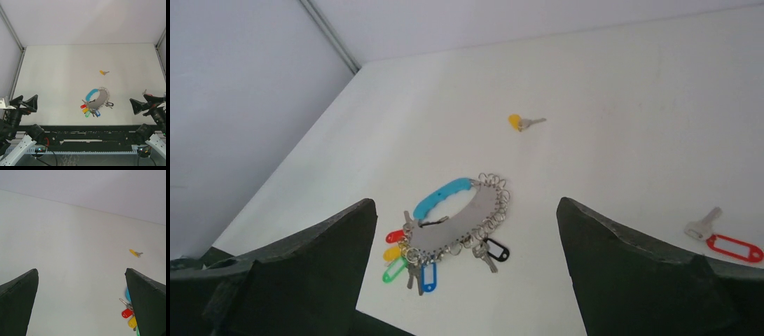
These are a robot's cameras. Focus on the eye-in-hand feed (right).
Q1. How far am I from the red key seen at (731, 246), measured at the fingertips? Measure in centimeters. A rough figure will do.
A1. Distance from the claw tips to the red key seen at (731, 246) is estimated at 35 cm.

